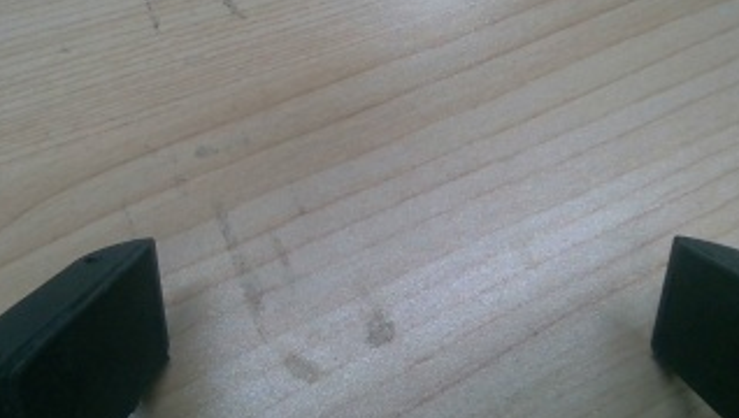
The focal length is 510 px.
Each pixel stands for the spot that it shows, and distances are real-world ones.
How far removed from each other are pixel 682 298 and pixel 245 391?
8.2 centimetres

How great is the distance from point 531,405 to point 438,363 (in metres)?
0.020

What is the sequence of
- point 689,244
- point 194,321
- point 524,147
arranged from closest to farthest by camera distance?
point 689,244 < point 194,321 < point 524,147

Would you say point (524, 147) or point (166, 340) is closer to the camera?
point (166, 340)

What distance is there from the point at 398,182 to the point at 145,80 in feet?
0.235

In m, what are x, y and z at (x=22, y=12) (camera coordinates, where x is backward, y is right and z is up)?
(-0.139, -0.097, 0.055)

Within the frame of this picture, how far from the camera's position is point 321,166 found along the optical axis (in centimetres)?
12.3

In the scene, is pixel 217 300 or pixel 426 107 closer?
pixel 217 300

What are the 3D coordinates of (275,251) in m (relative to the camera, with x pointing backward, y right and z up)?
(-0.113, -0.021, -0.010)

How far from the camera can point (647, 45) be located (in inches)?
5.59

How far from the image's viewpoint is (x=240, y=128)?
0.414ft

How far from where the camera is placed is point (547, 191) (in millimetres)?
121

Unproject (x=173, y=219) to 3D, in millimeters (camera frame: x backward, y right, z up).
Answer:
(-115, -45, -2)

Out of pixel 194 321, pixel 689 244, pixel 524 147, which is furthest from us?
pixel 524 147

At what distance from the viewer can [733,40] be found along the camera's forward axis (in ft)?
0.471

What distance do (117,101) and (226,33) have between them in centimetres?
3.4

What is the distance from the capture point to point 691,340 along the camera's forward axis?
0.083 meters

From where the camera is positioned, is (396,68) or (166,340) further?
(396,68)

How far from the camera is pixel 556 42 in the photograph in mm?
141

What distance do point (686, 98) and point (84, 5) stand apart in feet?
0.541

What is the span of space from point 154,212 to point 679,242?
106mm

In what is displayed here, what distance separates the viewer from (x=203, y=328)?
0.345ft

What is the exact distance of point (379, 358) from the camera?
103 mm
